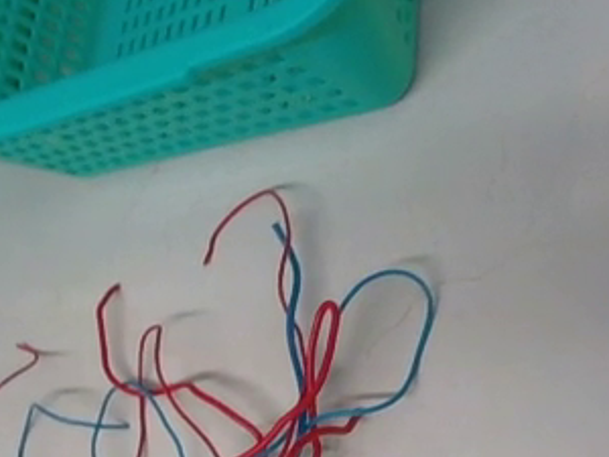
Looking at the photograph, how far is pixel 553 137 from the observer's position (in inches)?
11.42

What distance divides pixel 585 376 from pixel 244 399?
5.14 inches

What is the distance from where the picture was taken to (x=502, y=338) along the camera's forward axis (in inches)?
10.69

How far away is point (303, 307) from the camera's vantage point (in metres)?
0.318

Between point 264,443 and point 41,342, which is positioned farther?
point 41,342

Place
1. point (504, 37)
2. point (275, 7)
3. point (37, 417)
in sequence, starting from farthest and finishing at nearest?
point (37, 417), point (504, 37), point (275, 7)

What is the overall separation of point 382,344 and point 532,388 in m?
0.057

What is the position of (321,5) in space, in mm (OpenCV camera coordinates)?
(4, -61, 225)

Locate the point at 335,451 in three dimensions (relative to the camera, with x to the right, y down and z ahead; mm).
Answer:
(11, 81, 286)

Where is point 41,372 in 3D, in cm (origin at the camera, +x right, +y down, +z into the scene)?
(-13.1, 7.2, 38.5)

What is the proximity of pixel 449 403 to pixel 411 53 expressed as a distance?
0.136 meters

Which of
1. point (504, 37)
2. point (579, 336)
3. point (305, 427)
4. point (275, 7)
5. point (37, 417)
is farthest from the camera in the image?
point (37, 417)

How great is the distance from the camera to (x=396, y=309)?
0.971ft

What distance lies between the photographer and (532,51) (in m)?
0.308

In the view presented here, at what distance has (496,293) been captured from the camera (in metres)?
0.279

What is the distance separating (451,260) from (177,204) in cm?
14.3

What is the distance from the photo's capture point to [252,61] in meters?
0.273

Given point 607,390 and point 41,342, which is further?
point 41,342

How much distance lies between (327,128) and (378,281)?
77mm

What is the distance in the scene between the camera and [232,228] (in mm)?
354

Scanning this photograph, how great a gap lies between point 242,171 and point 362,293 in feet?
0.299

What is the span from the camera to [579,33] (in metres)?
0.301

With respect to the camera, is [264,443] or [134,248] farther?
[134,248]
